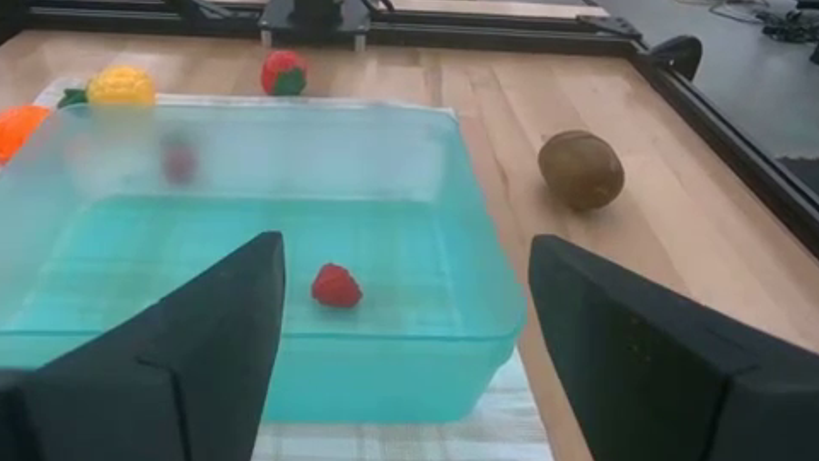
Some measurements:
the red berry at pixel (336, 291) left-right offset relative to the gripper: Left: 1.6 centimeters
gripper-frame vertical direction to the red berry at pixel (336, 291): Down
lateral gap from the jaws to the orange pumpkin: Left: 24.7 centimeters
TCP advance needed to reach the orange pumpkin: 28.8 centimeters
